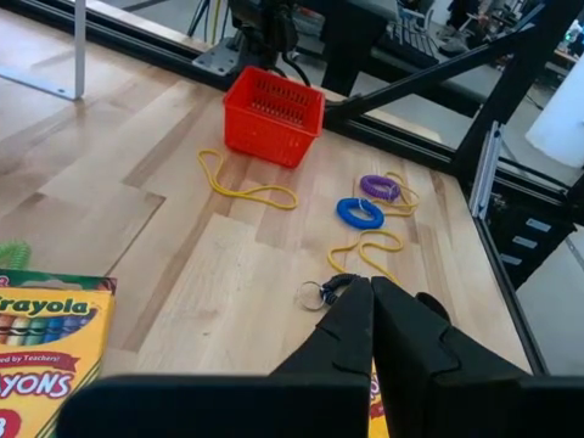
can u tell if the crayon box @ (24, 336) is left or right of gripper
Left
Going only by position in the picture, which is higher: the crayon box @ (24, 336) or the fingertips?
The fingertips
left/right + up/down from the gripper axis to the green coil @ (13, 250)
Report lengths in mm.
Left 225 mm / down 50 mm
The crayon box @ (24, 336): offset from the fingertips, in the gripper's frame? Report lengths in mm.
Left 178 mm / down 74 mm / forward 80 mm
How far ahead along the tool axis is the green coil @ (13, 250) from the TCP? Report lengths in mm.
Roughly 141 mm
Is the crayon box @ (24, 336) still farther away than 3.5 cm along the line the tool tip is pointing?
Yes
